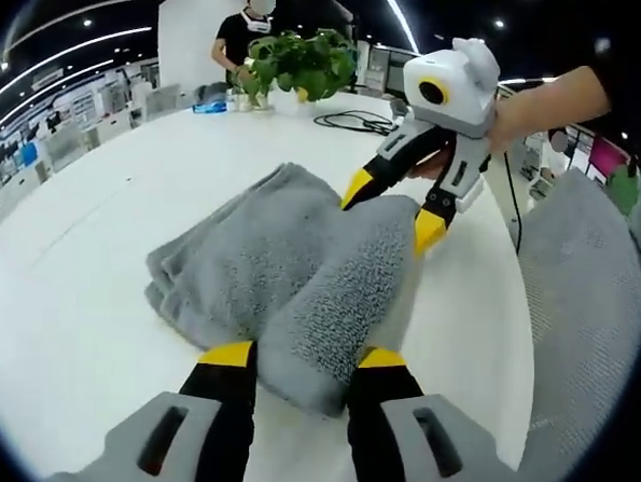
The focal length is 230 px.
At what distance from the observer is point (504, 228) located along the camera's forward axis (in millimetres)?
276

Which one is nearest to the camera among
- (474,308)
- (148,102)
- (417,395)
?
(417,395)

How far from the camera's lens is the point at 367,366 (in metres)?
0.09

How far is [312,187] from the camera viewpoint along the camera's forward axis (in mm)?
212

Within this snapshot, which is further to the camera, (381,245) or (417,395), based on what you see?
(381,245)

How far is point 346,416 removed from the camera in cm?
10.1

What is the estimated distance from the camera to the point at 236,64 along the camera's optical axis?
3.348ft

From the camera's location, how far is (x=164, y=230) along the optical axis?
19.9 centimetres

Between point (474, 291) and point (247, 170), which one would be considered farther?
point (247, 170)

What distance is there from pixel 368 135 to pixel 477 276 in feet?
1.44

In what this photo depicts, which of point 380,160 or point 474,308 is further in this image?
point 380,160

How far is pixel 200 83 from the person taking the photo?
203.9 cm

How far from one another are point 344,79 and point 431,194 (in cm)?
54.0

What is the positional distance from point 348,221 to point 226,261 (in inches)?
3.58

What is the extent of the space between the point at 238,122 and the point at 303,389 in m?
0.64

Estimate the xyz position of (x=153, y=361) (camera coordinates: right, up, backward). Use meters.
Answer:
(-0.109, -0.080, -0.105)

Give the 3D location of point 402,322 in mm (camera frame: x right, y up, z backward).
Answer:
(60, -59, -152)

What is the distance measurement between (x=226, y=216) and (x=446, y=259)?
211 millimetres

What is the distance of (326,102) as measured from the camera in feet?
2.92

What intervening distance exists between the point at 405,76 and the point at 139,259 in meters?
0.29

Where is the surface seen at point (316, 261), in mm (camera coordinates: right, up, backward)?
(-3, -13, -140)

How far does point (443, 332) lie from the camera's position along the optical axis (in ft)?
0.48

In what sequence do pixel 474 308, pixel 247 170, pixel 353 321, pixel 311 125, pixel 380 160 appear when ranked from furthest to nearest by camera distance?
1. pixel 311 125
2. pixel 247 170
3. pixel 380 160
4. pixel 474 308
5. pixel 353 321
